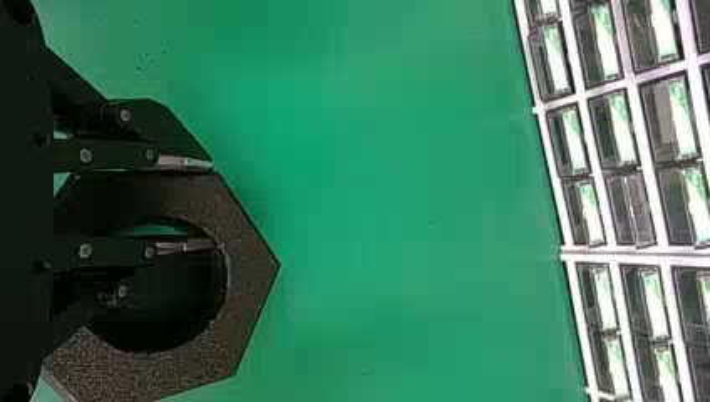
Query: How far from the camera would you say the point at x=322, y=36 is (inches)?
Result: 10.6
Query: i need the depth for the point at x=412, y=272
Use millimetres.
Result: 299
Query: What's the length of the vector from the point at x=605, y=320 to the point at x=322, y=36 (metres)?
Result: 0.400
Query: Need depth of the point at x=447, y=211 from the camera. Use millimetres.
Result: 322
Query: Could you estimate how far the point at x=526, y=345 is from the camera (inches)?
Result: 14.4
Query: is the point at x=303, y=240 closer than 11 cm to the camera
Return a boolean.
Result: False
